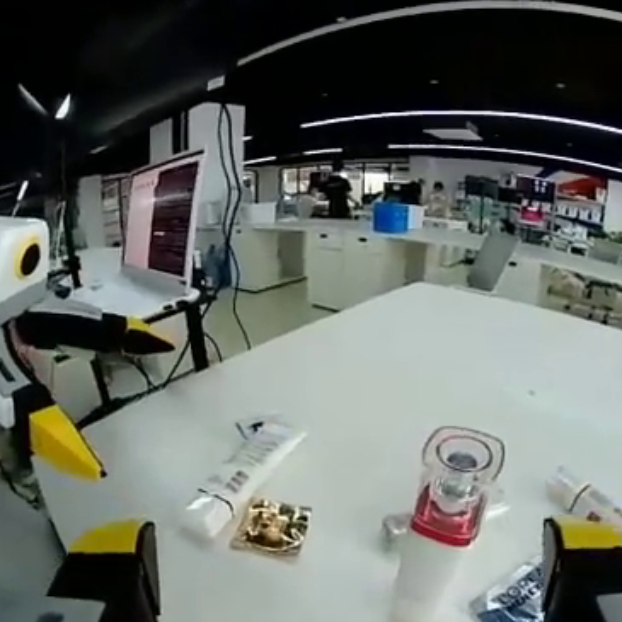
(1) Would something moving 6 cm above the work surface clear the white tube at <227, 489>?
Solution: yep
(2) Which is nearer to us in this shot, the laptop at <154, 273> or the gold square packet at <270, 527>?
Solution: gold square packet
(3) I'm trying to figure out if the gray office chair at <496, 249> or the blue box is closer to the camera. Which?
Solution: gray office chair
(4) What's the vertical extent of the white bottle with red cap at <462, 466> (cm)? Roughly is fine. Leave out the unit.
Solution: 16
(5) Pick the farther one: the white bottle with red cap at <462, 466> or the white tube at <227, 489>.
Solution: white tube
